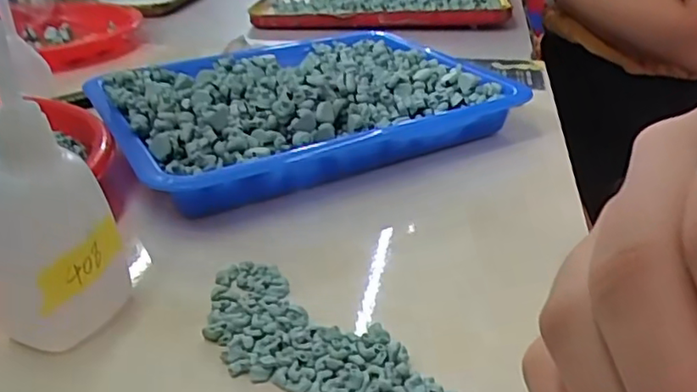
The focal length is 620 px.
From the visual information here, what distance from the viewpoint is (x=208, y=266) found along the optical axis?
9.88 inches

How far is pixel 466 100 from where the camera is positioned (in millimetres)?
353

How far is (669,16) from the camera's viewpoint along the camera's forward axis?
25.84 inches

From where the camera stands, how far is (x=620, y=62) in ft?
2.333

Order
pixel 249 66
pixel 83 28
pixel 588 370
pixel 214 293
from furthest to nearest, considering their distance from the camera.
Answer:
pixel 83 28 > pixel 249 66 > pixel 214 293 > pixel 588 370

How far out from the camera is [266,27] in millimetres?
566

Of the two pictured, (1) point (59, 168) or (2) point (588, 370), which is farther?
(1) point (59, 168)

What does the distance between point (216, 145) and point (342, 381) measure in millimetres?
133

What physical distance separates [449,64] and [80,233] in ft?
0.842

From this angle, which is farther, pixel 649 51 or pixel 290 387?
pixel 649 51

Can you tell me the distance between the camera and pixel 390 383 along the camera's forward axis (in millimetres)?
188

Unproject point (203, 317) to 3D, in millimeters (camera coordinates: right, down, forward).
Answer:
(-52, 43, 221)

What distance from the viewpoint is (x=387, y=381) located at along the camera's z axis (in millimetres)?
189

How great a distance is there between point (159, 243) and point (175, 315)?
5.3 centimetres

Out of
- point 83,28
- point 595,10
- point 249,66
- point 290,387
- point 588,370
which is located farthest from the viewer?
point 595,10

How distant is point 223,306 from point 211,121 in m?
0.111

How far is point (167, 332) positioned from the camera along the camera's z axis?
0.702 ft

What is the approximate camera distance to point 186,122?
299 millimetres

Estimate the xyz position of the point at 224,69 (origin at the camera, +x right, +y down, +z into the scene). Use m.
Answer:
(-0.078, -0.080, 0.392)

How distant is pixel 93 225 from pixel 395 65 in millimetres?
222

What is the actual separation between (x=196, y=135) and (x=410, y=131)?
106 millimetres

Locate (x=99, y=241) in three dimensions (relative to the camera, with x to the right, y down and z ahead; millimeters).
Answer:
(-85, 15, 212)

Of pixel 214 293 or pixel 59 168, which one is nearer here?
pixel 59 168
